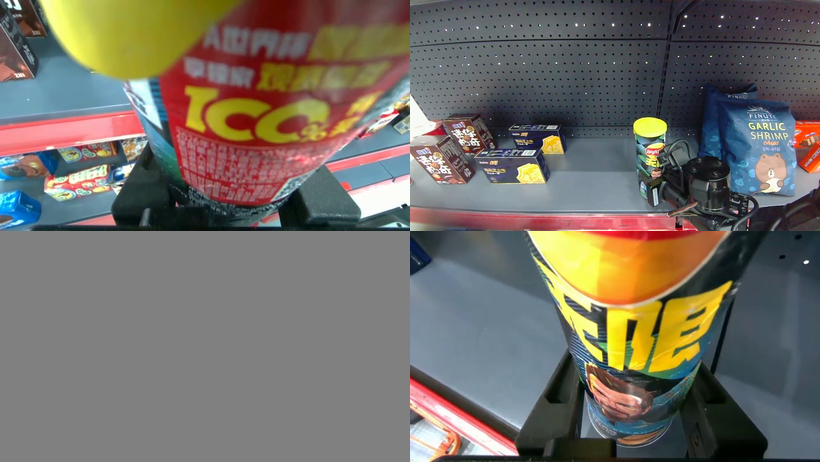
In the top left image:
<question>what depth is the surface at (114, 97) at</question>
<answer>28.1 cm, roughly.</answer>
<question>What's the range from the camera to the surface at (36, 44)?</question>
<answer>That's 33.4 cm.</answer>
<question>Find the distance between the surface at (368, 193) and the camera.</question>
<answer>It's 107.3 cm away.</answer>
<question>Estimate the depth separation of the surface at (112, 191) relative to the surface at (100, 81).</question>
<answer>Close to 28.8 cm.</answer>
